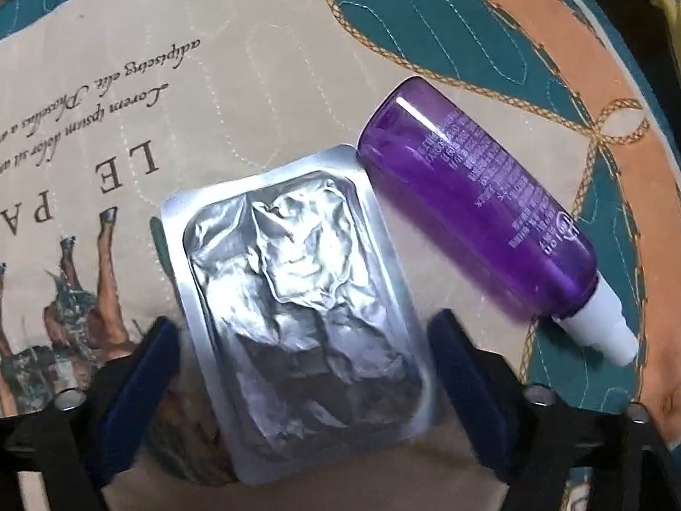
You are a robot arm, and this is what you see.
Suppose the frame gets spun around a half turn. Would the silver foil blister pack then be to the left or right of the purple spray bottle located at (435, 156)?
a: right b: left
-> a
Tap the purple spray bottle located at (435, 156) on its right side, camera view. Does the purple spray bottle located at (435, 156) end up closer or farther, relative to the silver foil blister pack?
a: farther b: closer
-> b
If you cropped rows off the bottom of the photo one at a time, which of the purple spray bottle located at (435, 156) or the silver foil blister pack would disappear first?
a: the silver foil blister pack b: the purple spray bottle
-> a
